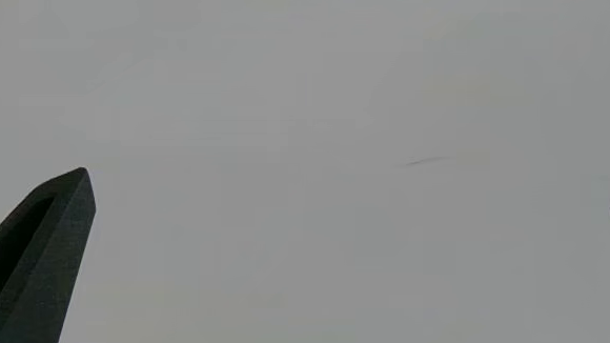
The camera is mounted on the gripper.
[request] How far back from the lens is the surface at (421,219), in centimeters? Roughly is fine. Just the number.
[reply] 25
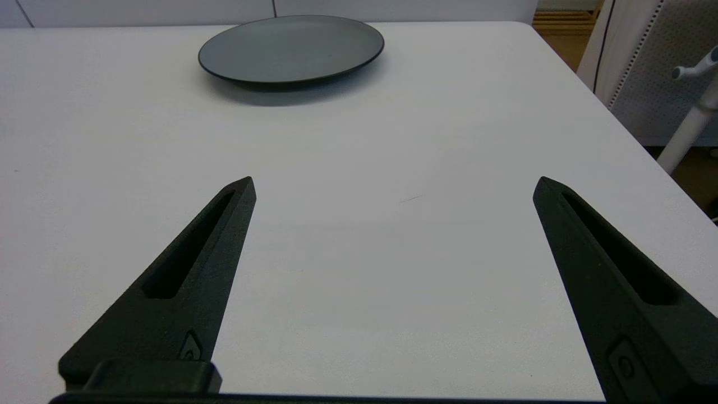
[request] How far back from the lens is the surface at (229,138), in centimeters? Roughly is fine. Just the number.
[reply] 34
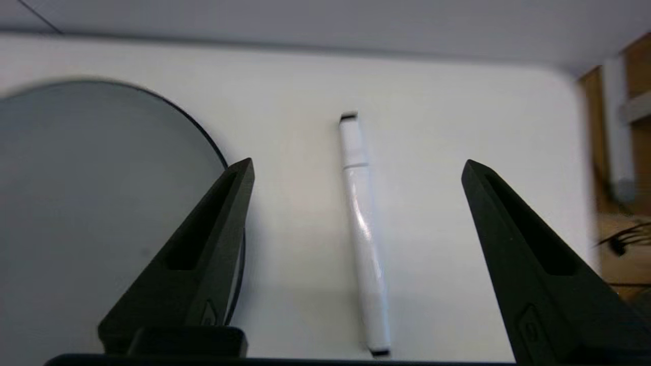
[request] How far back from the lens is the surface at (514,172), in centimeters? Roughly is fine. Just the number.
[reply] 24
